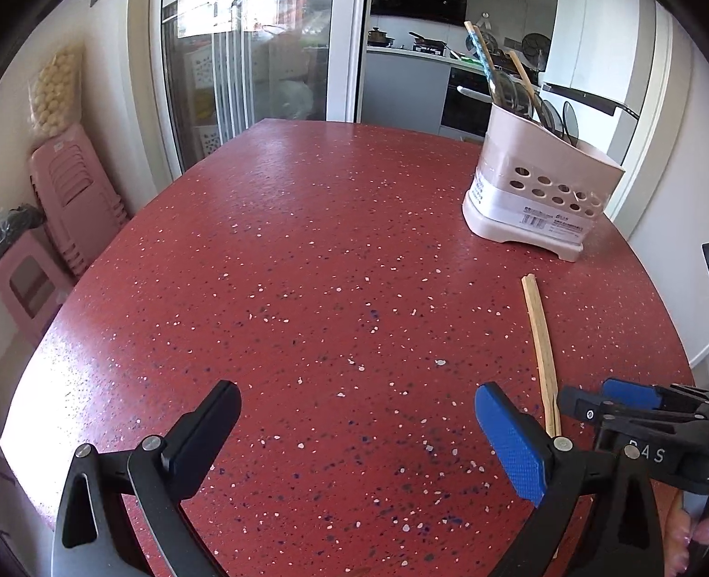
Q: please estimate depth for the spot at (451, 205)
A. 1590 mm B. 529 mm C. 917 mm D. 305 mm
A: D. 305 mm
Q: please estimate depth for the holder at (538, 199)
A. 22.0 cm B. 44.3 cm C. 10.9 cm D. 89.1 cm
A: A. 22.0 cm
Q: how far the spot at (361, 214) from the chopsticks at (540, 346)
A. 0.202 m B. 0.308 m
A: A. 0.202 m
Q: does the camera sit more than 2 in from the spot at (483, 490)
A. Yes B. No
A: A. Yes
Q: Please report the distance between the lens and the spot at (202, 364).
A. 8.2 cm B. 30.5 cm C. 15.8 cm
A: C. 15.8 cm
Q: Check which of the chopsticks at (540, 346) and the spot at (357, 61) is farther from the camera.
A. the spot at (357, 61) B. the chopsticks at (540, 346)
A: A. the spot at (357, 61)
